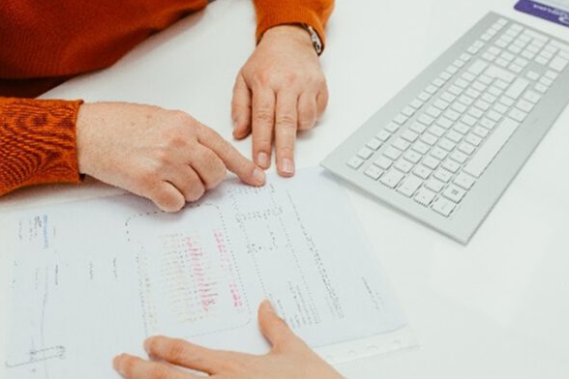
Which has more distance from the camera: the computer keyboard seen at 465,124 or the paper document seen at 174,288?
The computer keyboard is more distant.

